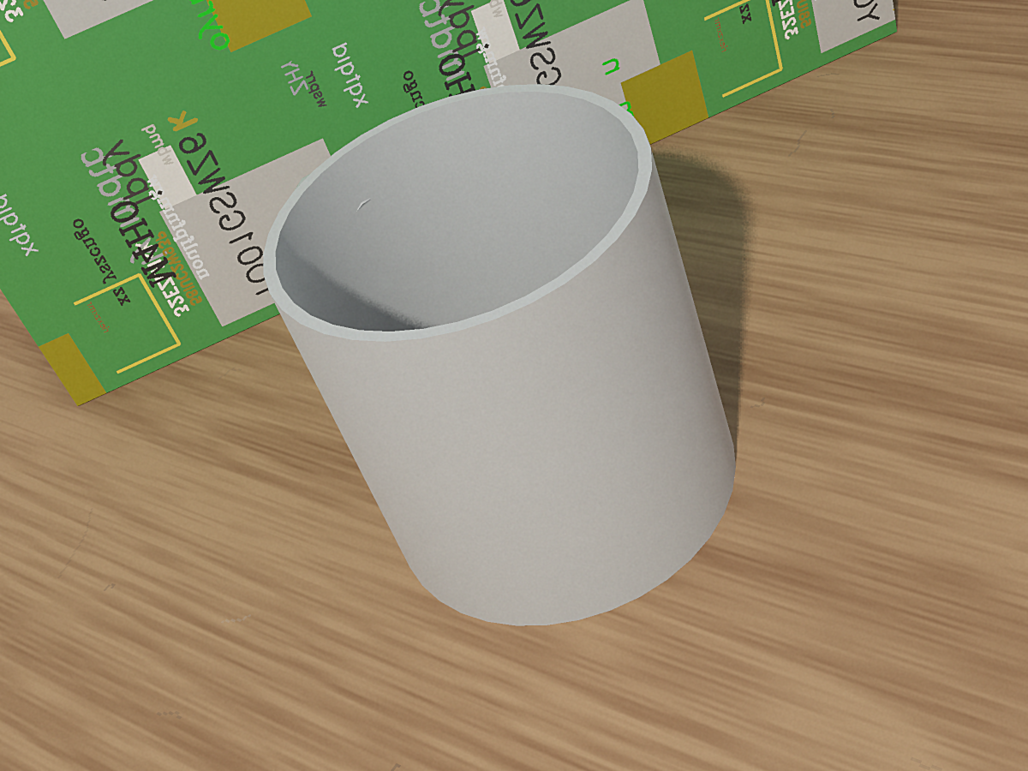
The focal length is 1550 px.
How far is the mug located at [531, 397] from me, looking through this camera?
In camera coordinates, the mug located at [531, 397] has a depth of 32.8 cm.

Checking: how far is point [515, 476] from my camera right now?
Along the camera's viewing axis, point [515, 476] is 34.2 cm out.

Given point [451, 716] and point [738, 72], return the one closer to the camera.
In the comparison between point [451, 716] and point [738, 72], the closer to the camera is point [451, 716].

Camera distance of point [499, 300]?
The camera sees point [499, 300] at a depth of 42.0 cm.

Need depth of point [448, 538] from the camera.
Point [448, 538] lies at roughly 36.2 cm from the camera.

